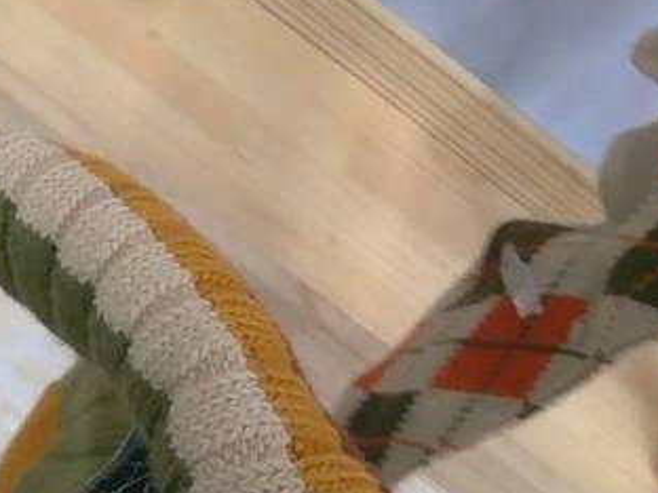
From the camera, how far is the striped sock seen at (180, 342)? I need it in cm. Answer: Maybe 10.3 cm.
Is the spot at pixel (271, 215) nearer the camera than the spot at pixel (486, 420), or is it the reverse? Answer: Pretty sure it's the spot at pixel (486, 420).
At what distance from the camera does the spot at pixel (306, 137) appear? I need it in cm. Answer: The depth is 56.5 cm.
For the spot at pixel (460, 319) and the spot at pixel (275, 41), whose distance to the camera is larger? Answer: I'd go with the spot at pixel (275, 41).
